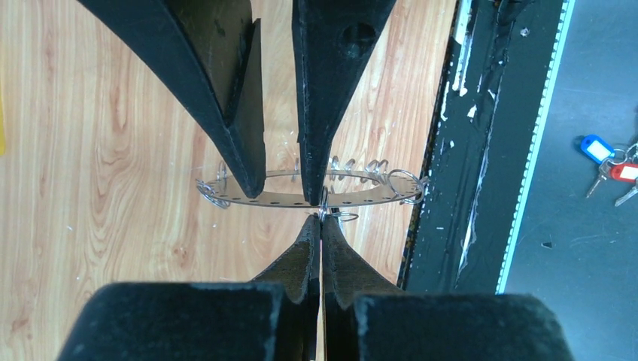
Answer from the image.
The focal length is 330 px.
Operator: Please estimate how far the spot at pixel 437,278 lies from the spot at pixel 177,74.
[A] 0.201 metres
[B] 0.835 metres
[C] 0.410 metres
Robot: C
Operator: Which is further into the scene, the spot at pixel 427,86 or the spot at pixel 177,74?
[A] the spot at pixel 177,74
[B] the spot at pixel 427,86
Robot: B
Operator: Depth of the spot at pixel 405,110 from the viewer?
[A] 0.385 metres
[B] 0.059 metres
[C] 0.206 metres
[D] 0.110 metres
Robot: A
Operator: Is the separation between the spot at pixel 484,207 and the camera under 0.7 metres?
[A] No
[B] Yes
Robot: B
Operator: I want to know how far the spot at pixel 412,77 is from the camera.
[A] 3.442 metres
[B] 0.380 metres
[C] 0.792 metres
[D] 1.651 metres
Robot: B
